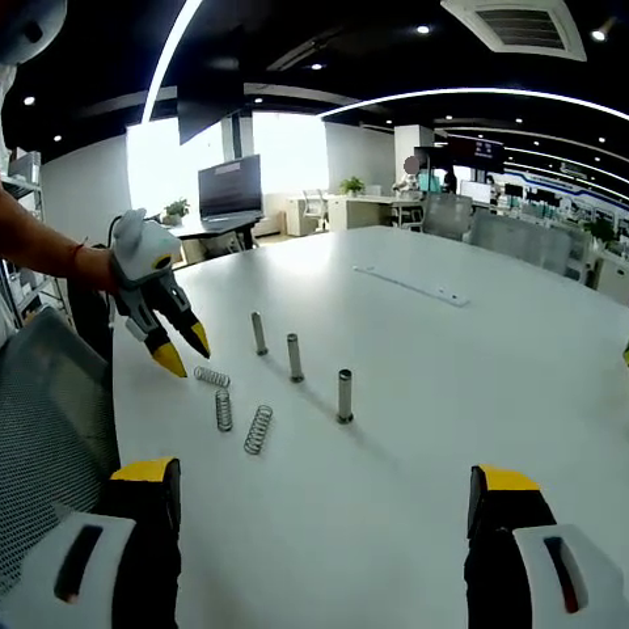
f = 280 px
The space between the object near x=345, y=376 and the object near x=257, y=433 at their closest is 6.6 cm.
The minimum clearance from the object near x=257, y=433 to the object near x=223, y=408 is 2.2 cm.
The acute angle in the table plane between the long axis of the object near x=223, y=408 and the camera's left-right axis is 71°.
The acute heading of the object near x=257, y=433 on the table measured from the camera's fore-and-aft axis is 12°.
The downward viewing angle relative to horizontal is 27°.
